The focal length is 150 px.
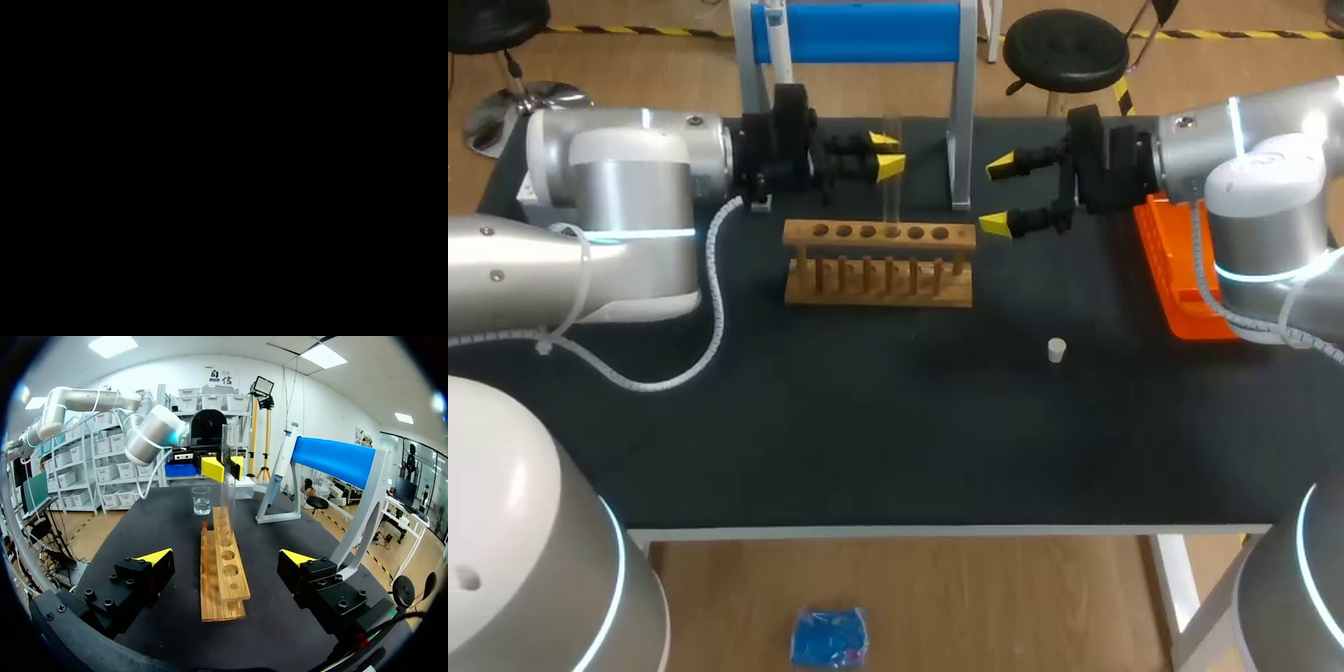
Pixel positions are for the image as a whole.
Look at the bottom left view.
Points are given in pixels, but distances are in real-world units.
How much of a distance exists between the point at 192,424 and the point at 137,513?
417 millimetres

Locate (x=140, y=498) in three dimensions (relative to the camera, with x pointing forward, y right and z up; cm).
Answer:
(62.5, -41.7, 1.0)

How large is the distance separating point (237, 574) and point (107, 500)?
247.5 centimetres

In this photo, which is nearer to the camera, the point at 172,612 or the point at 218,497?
the point at 172,612

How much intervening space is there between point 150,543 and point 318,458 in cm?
44.7

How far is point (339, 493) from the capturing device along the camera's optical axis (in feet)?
7.35

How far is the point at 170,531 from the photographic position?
1.319 feet

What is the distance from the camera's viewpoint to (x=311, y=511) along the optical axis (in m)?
2.13

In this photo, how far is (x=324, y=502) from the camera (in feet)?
5.25

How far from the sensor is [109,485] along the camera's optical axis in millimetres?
1966

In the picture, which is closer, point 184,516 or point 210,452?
point 210,452

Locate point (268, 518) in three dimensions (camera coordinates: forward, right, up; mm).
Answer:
(451, 128, -60)

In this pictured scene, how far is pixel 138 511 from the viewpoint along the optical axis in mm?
503

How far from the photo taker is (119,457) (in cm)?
200.8

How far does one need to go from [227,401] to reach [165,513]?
1.69 metres

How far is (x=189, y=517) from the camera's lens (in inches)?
18.88

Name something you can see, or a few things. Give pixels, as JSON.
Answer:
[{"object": "beaker", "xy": [201, 502]}]
